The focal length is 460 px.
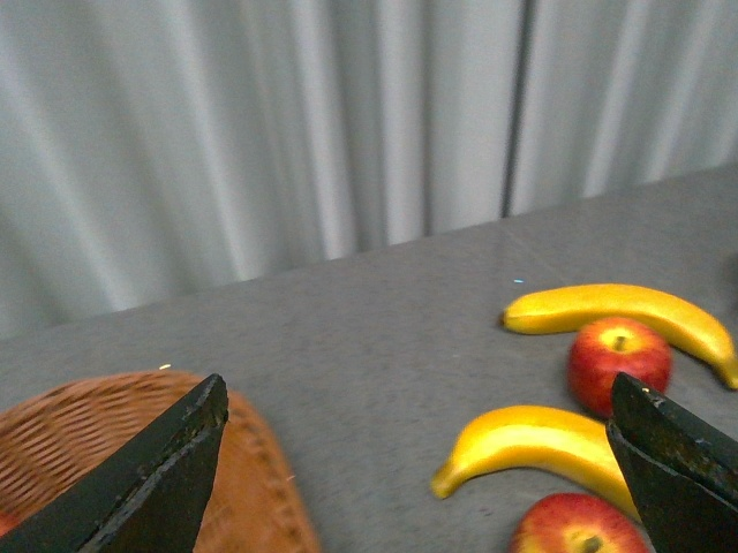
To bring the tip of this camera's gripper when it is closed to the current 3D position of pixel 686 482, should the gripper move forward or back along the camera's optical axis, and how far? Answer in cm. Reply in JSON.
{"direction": "back", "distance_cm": 2.5}

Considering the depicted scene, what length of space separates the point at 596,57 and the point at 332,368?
481 mm

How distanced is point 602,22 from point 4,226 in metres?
0.688

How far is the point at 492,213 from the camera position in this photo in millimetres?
613

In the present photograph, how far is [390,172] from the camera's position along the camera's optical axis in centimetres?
54.1

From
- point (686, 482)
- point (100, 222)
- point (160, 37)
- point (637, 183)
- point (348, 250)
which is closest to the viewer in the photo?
point (686, 482)

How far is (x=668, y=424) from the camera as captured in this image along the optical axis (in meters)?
0.080

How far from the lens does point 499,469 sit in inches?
12.42

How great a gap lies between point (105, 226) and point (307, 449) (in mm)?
305

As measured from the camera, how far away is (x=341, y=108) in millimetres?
484

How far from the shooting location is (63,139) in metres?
0.405

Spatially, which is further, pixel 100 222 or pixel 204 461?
pixel 100 222

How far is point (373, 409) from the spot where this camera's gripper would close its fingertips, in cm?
28.7

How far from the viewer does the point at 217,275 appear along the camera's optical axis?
0.556 meters

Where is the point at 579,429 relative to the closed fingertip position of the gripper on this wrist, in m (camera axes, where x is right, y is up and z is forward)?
(0.131, -0.075, 0.201)

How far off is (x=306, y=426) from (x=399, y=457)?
79 mm

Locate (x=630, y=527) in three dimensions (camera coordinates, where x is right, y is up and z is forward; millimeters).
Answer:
(133, -125, 233)

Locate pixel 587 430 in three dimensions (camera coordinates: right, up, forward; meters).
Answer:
(0.144, -0.097, 0.301)

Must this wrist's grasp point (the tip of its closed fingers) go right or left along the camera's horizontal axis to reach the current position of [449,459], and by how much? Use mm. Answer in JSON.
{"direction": "right", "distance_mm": 46}

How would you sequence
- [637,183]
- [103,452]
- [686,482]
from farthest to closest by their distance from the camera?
[637,183], [103,452], [686,482]

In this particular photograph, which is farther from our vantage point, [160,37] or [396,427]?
[160,37]

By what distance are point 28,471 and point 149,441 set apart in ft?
1.038

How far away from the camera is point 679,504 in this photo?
0.078 m

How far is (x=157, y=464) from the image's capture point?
0.235 ft

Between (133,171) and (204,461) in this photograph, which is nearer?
(204,461)

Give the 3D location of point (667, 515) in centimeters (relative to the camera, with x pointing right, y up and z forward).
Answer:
(5.3, -4.1, 8.1)

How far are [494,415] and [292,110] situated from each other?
36.3 cm
